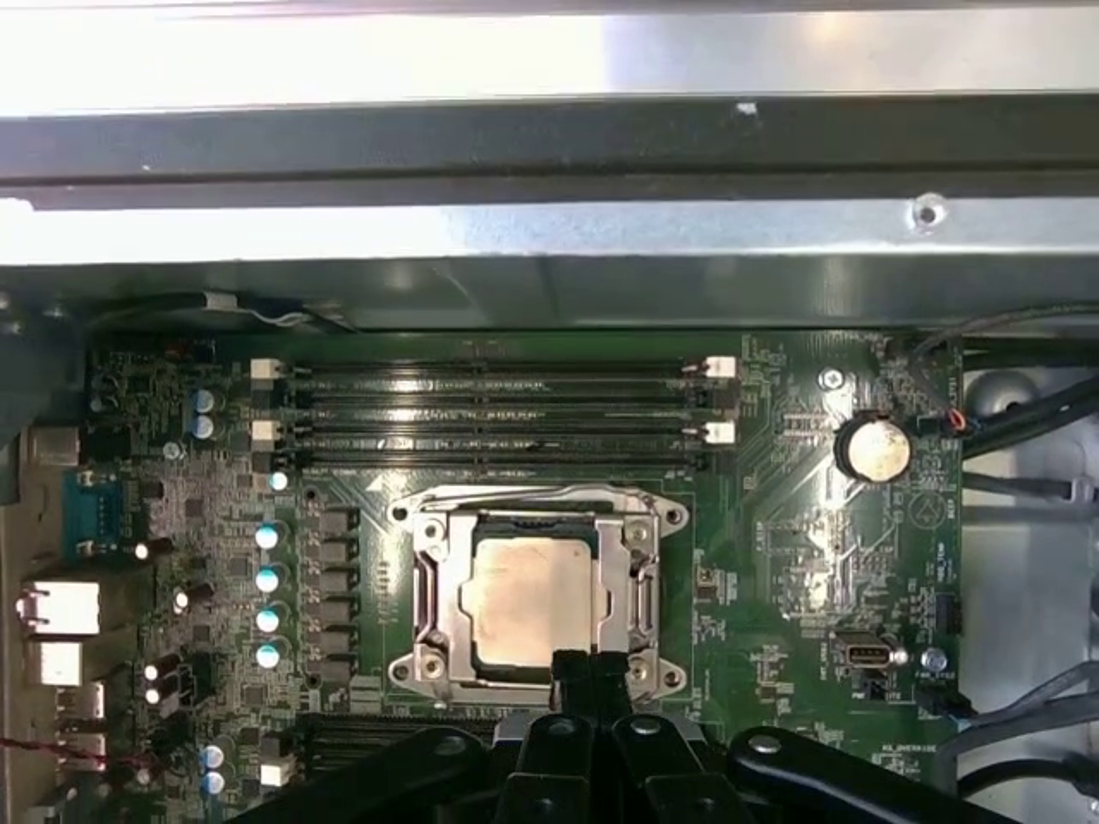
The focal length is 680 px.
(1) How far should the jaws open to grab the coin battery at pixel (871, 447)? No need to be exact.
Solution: The true width of the coin battery at pixel (871, 447) is 1 in.
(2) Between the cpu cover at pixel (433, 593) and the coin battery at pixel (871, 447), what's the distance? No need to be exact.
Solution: A string stretched from the cpu cover at pixel (433, 593) to the coin battery at pixel (871, 447) would measure 6 in.
